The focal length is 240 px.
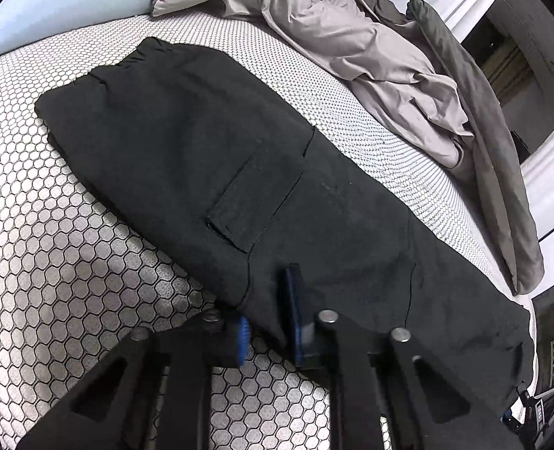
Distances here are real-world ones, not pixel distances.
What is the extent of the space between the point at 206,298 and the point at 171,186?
70 mm

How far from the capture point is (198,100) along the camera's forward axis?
170 mm

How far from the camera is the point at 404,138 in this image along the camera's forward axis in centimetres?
49.2

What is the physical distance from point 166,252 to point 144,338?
0.063 m

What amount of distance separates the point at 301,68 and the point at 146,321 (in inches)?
20.78

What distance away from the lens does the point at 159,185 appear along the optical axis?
130 millimetres

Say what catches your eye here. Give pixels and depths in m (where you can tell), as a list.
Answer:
- crumpled grey duvet (354, 42): 0.416 m
- hexagon-patterned mattress (62, 243)
- light blue pillow (62, 7)

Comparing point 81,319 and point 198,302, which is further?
point 198,302

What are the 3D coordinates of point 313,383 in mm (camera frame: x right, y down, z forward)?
(25, 105, 131)

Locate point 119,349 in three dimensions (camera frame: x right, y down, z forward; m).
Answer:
(-0.052, 0.042, 0.058)

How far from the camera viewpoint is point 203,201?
0.139 meters

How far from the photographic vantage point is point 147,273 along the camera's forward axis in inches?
4.57

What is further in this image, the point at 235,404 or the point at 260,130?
the point at 260,130

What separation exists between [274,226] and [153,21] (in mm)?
484

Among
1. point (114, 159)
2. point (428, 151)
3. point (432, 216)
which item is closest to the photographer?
point (114, 159)

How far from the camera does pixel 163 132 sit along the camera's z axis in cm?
14.6

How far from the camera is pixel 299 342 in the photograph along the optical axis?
78 mm

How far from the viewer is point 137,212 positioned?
0.119m
